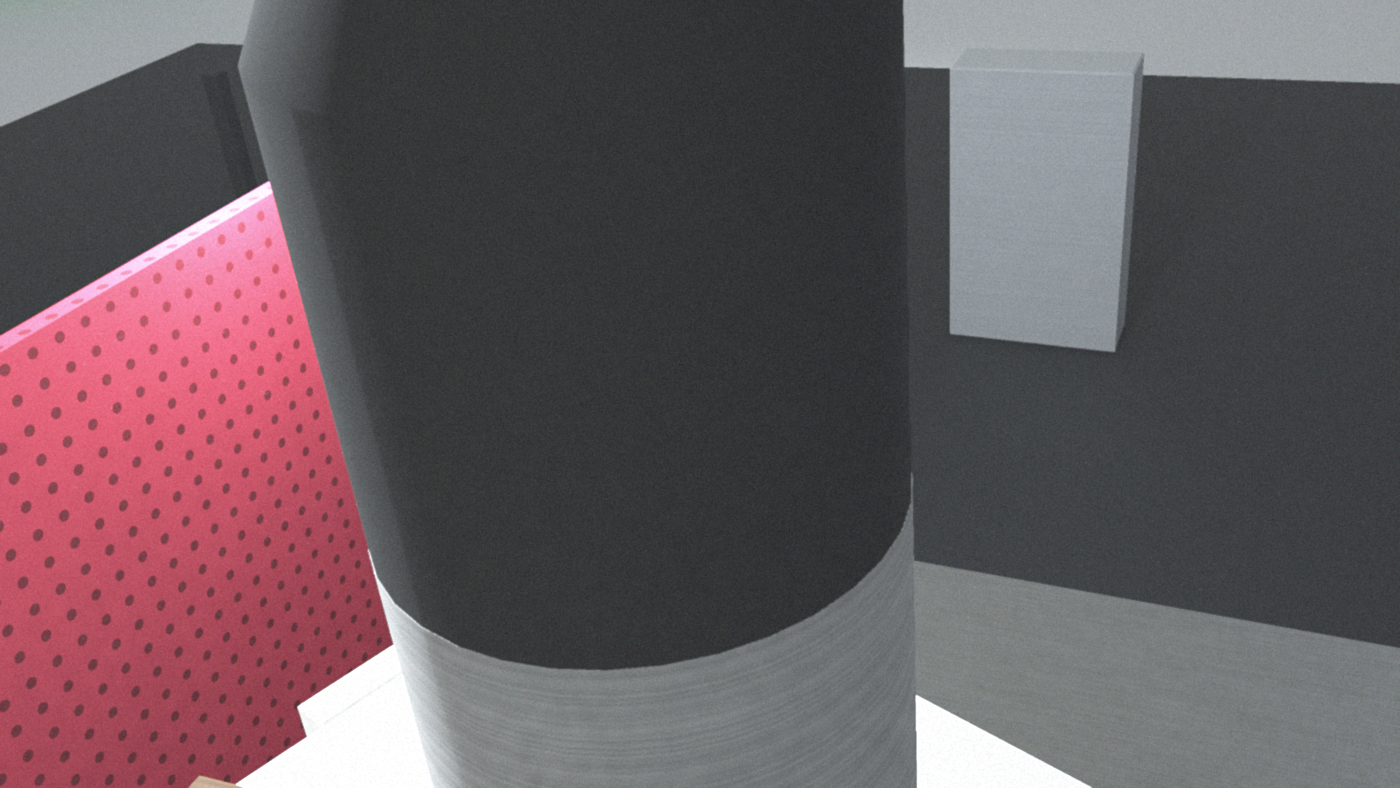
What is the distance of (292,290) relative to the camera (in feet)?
3.680

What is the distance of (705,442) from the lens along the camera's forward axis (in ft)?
0.544

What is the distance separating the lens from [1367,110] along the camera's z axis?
410.4cm

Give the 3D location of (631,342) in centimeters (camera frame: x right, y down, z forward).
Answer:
(-0.8, -0.6, 15.7)

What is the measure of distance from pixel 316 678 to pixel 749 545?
3.692 ft

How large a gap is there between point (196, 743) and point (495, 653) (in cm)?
100.7

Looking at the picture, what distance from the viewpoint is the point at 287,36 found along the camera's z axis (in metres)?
0.156

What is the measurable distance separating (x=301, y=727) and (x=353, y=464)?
3.616 feet

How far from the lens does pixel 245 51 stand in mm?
168

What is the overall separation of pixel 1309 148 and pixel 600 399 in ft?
13.748

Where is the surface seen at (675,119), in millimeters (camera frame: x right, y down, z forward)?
(-3, -30, 145)

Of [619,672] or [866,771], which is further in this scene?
[866,771]

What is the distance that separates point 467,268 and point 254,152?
16.188 feet

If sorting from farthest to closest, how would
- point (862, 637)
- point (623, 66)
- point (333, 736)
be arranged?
point (333, 736), point (862, 637), point (623, 66)

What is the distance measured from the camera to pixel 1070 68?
8.955ft

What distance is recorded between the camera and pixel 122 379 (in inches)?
38.11

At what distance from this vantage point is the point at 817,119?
15.5 cm

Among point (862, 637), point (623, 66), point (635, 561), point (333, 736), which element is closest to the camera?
point (623, 66)

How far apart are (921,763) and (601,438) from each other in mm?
237

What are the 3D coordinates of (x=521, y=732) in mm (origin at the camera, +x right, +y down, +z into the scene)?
(-25, 48, 192)

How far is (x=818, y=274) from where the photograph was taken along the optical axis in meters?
0.164

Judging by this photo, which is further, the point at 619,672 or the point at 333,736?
the point at 333,736
